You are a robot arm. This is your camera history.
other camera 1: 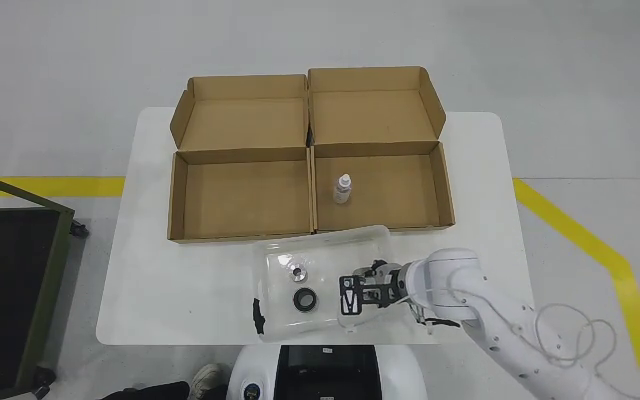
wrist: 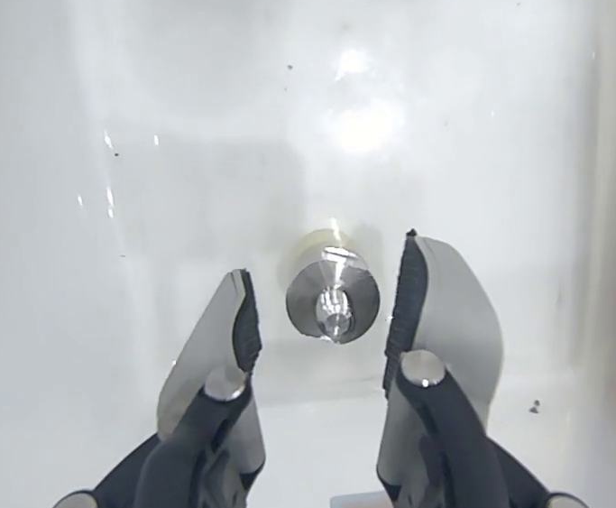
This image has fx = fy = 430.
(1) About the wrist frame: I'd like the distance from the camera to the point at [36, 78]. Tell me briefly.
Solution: Somewhere near 0.144 m.
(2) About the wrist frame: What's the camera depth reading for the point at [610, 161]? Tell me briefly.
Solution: 0.139 m from the camera.
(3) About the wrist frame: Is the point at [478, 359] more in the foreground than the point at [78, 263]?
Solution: yes
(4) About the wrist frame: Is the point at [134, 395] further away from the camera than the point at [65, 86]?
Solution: yes
